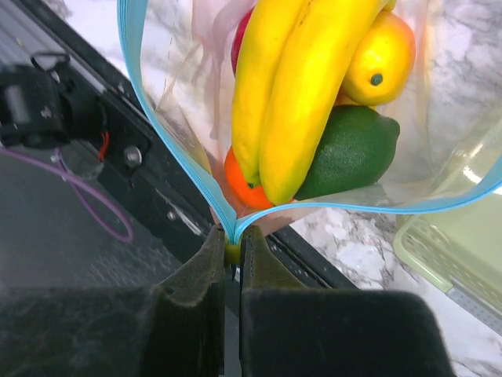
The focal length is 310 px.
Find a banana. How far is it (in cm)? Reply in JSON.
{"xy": [328, 31], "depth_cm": 14.9}
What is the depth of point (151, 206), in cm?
45.1
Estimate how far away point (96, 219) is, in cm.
49.2
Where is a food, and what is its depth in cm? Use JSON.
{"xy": [380, 67], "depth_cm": 18.4}
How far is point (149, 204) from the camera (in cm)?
45.2
